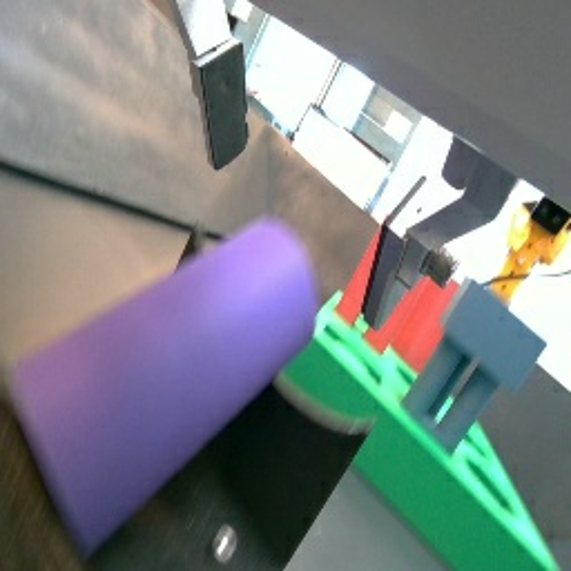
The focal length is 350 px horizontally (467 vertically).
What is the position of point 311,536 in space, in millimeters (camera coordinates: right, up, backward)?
(19, -109, -200)

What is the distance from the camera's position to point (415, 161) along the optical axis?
263.8cm

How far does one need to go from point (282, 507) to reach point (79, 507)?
0.096m

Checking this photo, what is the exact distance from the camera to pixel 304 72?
10.457ft

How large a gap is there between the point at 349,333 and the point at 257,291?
249mm

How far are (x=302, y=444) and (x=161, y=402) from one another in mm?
76

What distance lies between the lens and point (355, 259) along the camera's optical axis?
0.594 m

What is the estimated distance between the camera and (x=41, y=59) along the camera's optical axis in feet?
0.968

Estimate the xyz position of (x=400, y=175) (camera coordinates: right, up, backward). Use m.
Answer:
(0.936, 0.640, -2.679)

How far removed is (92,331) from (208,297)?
0.120 ft

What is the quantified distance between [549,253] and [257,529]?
571 millimetres

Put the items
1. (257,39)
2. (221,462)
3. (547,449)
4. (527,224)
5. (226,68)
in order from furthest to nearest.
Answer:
1. (257,39)
2. (527,224)
3. (547,449)
4. (221,462)
5. (226,68)

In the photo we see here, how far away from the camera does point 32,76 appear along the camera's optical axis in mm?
286

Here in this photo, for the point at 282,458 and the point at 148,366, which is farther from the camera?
the point at 282,458

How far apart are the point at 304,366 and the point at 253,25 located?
3618 millimetres

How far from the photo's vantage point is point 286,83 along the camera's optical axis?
323.9 centimetres

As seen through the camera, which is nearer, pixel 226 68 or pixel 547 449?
pixel 226 68

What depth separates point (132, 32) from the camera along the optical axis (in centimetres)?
39.5

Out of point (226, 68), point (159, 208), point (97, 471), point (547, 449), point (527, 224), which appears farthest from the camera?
point (527, 224)

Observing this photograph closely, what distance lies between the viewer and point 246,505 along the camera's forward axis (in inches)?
6.65

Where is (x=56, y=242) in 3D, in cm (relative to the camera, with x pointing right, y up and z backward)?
(-15.7, 2.3, -24.4)

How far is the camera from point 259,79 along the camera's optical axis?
332.6 centimetres

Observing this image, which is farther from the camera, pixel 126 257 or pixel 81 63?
pixel 81 63
